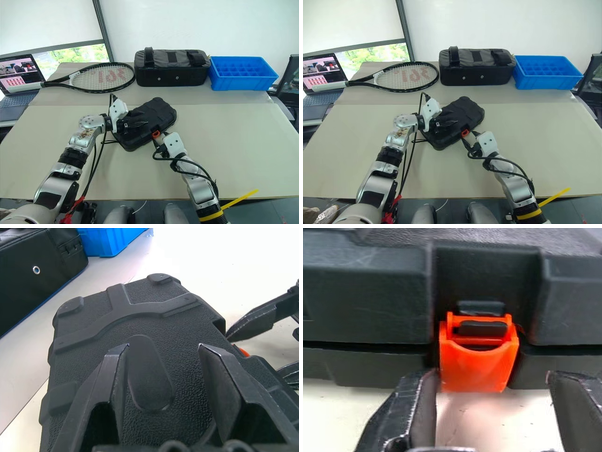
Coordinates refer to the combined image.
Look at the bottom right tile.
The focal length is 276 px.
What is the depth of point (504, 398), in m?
0.131
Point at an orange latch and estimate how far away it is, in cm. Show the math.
Location: (478, 359)
Edges: (439, 352), (518, 352)
Size in pixels = 518 - 439 = 79 px
Physical size ~ 2.6 cm
Distance = focal length * physical size / size in pixels = 276 * 2.6 / 79 = 9.1 cm
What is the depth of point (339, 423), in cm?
11.4
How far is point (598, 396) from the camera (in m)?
0.074
